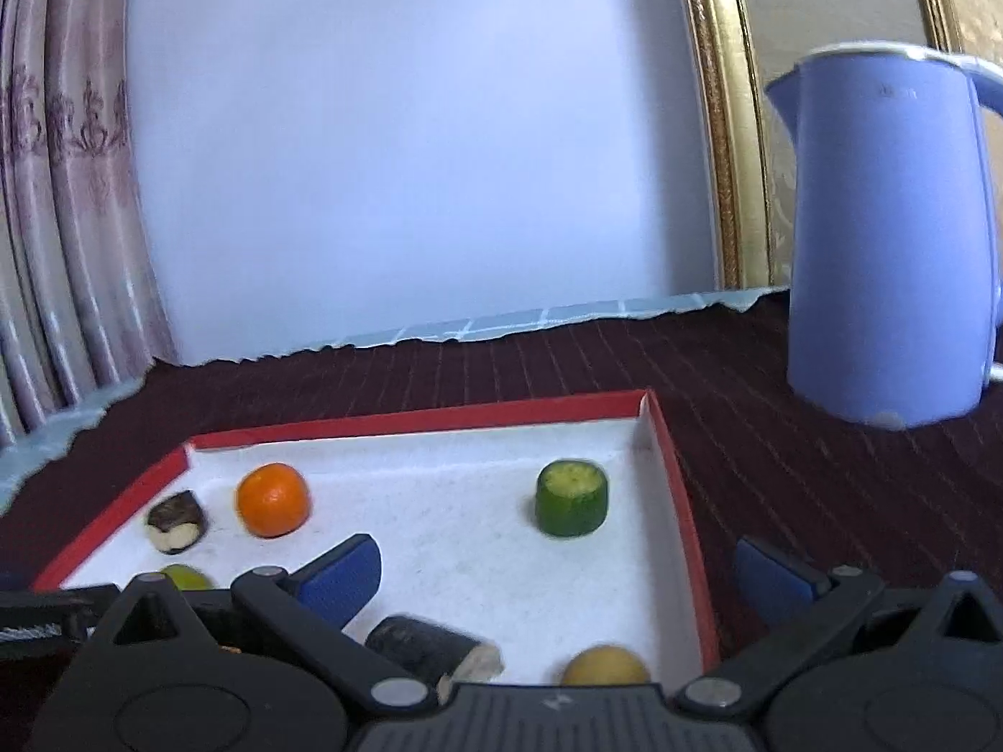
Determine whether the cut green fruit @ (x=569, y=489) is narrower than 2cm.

no

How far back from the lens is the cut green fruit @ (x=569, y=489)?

About 22.2cm.

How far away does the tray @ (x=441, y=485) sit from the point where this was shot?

It's 28.6cm away.

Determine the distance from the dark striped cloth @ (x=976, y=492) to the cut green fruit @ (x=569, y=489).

I get 20.2cm.

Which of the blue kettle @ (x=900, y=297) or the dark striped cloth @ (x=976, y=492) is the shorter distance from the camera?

Closer: the dark striped cloth

